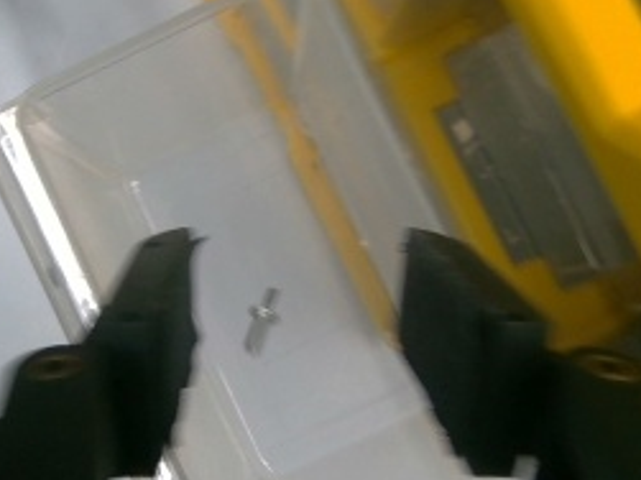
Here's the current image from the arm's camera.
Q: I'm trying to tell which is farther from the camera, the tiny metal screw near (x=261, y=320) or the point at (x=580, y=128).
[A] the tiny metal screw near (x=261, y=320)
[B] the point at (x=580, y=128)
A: A
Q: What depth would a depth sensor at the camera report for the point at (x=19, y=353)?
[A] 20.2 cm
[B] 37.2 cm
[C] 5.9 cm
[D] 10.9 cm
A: B
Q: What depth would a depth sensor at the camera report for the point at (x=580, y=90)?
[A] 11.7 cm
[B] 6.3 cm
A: A
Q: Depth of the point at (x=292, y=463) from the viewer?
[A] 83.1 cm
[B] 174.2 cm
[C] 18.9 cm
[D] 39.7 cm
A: D
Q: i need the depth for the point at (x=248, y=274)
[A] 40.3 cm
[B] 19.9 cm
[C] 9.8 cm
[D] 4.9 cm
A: A
